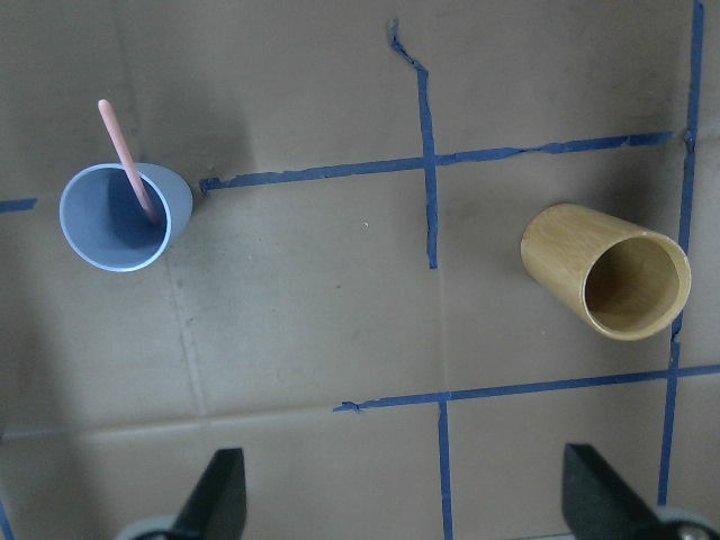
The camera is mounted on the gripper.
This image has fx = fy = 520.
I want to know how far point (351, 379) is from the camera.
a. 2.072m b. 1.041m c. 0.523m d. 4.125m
c
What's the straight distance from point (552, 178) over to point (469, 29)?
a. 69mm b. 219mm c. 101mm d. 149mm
d
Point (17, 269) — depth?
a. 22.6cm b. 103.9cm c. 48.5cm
c
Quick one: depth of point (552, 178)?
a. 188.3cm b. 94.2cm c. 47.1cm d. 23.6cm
c
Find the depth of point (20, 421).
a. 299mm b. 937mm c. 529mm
c
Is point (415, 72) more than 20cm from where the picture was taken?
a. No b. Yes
b
